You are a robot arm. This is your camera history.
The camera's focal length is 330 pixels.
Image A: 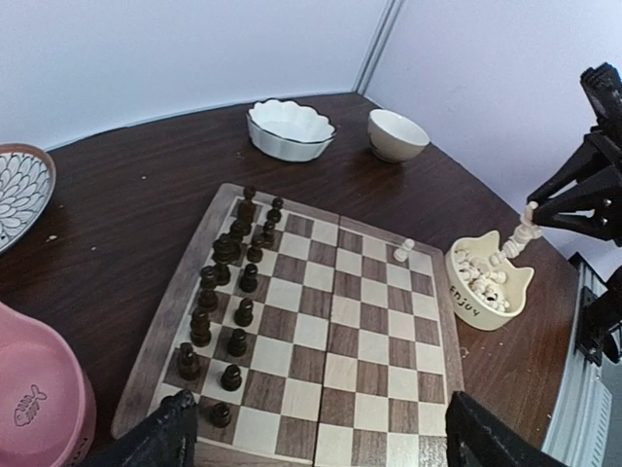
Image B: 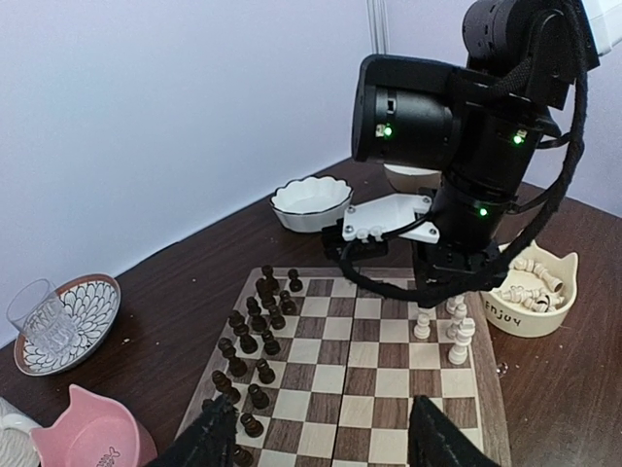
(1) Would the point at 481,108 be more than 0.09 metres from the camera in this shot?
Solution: Yes
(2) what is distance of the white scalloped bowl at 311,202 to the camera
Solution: 0.60 metres
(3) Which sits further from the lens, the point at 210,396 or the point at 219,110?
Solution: The point at 219,110
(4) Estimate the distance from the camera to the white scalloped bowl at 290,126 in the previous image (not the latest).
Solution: 0.53 metres
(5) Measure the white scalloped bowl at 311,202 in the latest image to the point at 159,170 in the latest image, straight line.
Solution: 0.29 metres
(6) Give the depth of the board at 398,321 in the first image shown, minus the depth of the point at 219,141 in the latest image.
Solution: -0.28 metres
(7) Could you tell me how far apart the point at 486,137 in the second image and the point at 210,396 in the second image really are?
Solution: 0.31 metres
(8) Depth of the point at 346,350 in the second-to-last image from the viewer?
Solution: 0.27 metres
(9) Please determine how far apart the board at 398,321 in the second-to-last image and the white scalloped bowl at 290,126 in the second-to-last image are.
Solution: 0.37 metres
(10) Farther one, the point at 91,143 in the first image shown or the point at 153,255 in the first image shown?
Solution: The point at 91,143 in the first image shown
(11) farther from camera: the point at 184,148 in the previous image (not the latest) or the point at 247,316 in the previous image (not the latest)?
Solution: The point at 184,148 in the previous image (not the latest)
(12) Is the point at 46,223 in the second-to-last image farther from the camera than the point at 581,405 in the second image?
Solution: Yes
